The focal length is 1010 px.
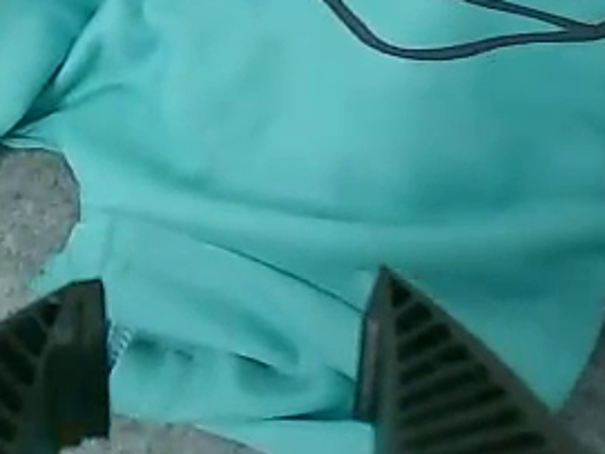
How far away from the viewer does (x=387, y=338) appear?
0.12 m

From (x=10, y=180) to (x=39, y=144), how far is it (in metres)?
0.02

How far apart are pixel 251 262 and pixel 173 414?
0.04 m

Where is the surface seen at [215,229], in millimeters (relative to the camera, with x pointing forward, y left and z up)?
(232, 20, -1)

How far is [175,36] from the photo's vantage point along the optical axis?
9.58 inches

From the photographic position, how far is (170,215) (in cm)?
23.1

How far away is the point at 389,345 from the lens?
0.12 meters

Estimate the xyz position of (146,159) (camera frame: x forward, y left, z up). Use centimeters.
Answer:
(24.0, 3.7, 1.6)

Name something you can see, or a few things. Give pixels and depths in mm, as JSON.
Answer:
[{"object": "teal shirt", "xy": [389, 112], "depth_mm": 236}]

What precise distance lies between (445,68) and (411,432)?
140 mm

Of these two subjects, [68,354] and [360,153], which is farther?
[360,153]

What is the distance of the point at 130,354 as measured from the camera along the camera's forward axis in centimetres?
25.2

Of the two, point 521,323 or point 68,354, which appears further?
point 521,323

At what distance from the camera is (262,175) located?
243mm

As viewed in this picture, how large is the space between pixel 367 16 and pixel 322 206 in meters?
0.05

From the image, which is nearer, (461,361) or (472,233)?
(461,361)

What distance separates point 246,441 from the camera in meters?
0.26

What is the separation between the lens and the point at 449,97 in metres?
0.23
